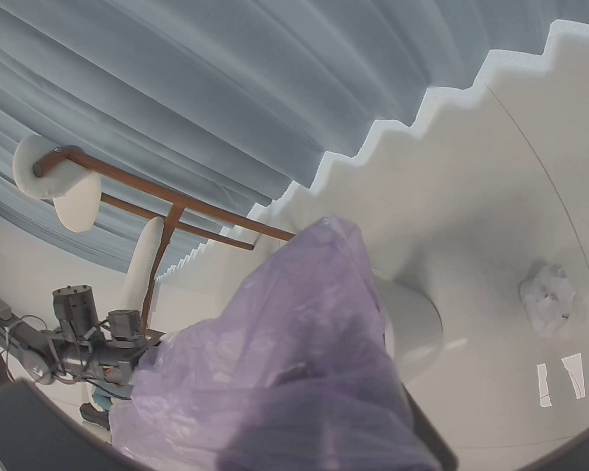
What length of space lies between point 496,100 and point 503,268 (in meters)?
0.388

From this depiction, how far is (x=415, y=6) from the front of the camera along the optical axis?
25.3 cm

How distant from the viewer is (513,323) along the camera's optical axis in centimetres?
25.4

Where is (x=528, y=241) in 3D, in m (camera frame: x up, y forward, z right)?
(-0.024, 0.258, 0.387)

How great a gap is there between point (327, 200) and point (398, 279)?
1.167 ft

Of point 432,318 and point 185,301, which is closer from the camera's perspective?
point 432,318

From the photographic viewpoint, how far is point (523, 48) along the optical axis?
0.772 feet

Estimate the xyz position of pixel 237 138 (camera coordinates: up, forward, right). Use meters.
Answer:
(0.267, 0.608, -0.168)

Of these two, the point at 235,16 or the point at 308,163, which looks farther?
the point at 308,163

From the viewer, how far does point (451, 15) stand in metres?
0.246

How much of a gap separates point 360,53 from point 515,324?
0.573m

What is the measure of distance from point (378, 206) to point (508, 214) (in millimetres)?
305

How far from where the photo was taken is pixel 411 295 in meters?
0.399

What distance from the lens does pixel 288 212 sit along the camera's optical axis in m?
0.875

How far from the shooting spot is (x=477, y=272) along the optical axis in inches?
12.74

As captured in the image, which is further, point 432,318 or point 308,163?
point 308,163

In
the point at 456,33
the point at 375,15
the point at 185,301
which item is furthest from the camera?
the point at 185,301

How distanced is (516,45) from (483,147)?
0.931 ft

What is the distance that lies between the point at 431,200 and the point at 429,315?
0.795ft

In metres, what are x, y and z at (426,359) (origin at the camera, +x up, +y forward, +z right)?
(-0.237, 0.349, 0.230)

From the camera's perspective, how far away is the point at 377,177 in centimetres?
57.7

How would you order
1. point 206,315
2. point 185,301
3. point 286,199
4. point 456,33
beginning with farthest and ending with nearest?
point 185,301 > point 206,315 > point 286,199 > point 456,33

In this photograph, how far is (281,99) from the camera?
1.577 feet
